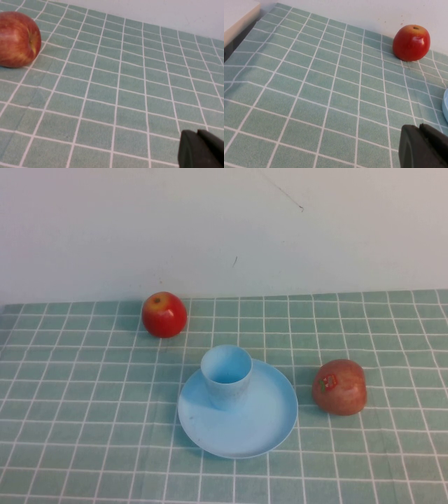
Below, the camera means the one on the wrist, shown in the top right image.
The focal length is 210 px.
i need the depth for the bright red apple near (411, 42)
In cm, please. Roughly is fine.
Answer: approx. 46cm
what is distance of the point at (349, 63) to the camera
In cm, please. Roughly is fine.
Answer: approx. 42cm
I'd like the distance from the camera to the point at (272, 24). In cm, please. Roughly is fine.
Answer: approx. 45cm
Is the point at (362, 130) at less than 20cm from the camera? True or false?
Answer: false
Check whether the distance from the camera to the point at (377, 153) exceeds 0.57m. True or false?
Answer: false
